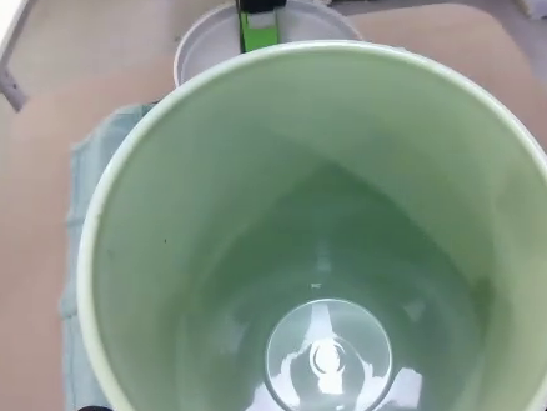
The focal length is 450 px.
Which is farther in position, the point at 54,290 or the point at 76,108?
the point at 76,108

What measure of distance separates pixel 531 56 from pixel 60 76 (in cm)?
211.4

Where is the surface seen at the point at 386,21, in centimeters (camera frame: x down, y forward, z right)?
(-21.3, 48.3, 12.9)

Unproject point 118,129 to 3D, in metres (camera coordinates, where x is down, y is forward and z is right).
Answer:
(-0.072, 0.417, -0.151)

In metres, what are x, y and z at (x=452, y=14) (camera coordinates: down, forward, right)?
(-0.228, 0.477, 0.212)

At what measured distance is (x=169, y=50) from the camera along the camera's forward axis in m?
1.863

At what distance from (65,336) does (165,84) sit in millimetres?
281

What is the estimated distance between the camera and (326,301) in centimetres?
18.4

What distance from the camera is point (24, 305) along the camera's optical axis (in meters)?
0.361

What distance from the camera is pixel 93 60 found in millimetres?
1914

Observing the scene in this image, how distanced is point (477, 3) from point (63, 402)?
2201mm

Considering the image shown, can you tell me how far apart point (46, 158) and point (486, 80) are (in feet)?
1.548

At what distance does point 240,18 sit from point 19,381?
1.106 ft

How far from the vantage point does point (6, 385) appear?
32.4 centimetres

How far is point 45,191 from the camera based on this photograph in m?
0.423

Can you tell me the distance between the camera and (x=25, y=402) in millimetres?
315

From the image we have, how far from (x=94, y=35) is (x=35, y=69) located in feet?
1.122

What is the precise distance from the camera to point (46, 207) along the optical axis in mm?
413

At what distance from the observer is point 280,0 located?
231 mm
